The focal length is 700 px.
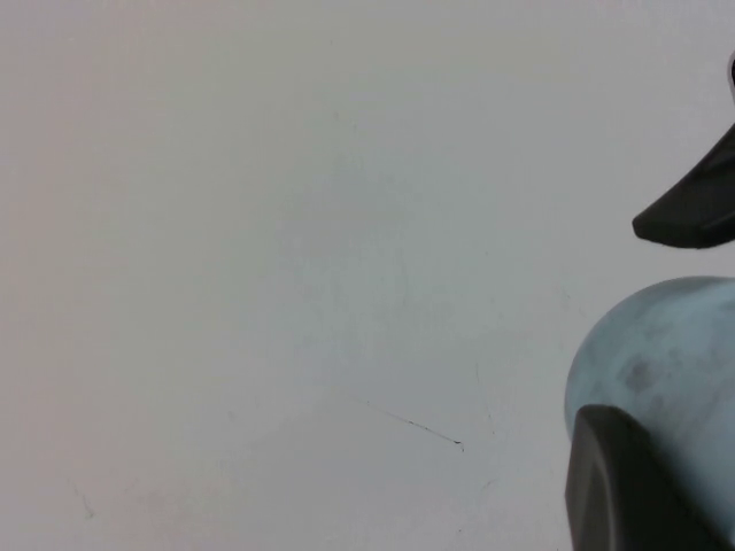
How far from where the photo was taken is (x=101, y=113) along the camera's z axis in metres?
0.407

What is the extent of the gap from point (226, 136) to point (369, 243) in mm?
105

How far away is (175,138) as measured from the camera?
16.10 inches

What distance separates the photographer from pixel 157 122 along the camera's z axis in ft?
1.340

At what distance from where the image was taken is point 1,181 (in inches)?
15.93

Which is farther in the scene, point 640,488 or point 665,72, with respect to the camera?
point 665,72

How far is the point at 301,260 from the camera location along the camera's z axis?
0.414 m

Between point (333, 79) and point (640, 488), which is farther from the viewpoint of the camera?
point (333, 79)

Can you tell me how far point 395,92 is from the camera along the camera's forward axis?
16.30 inches

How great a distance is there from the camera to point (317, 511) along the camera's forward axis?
16.36 inches

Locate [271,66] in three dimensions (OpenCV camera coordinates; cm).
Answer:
(-5.7, -12.7, 41.1)

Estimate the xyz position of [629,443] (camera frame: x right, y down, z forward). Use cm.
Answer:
(3.6, 2.2, 9.8)

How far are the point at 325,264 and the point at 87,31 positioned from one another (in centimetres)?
19.1

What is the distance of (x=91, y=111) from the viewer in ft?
1.334

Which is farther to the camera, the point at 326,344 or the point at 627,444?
the point at 326,344

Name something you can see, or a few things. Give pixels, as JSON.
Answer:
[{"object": "cup wall", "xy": [672, 346]}]

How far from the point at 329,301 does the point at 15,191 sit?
0.626 feet

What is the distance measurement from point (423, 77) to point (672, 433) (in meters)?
0.343
